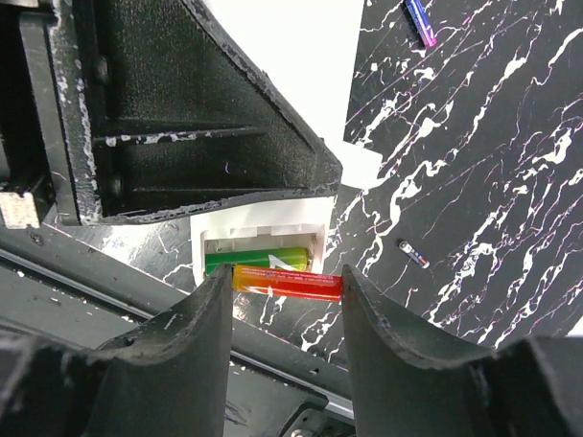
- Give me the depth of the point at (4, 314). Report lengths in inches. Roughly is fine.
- 11 inches
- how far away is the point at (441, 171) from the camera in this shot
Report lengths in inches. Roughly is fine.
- 15 inches
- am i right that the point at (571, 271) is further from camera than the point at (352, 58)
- yes
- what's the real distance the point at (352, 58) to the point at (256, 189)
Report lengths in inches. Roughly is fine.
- 2 inches
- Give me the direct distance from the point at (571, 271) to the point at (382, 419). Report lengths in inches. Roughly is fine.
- 22 inches
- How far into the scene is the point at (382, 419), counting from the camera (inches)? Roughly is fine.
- 3 inches
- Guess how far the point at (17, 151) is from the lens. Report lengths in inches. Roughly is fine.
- 3 inches
